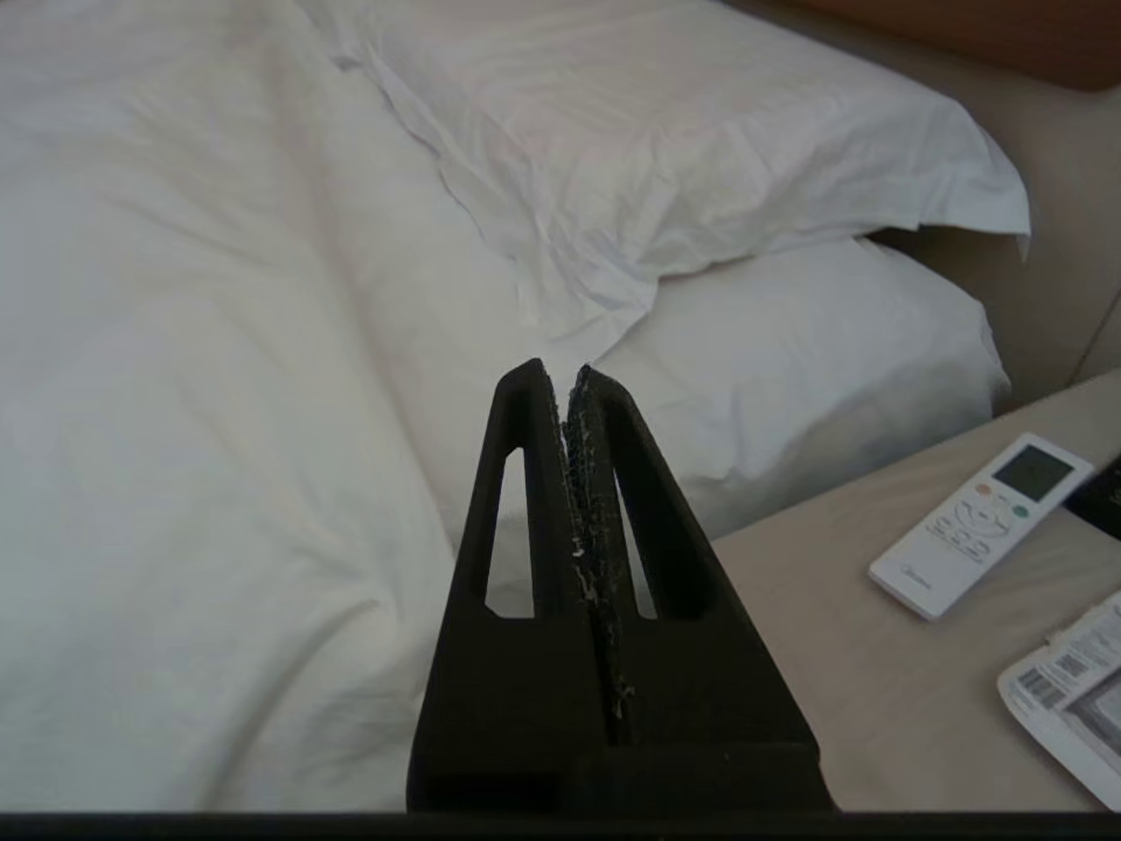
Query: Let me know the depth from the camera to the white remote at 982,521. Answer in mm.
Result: 527 mm.
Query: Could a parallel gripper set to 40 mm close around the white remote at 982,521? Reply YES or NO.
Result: NO.
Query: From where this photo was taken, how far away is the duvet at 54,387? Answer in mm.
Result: 465 mm.
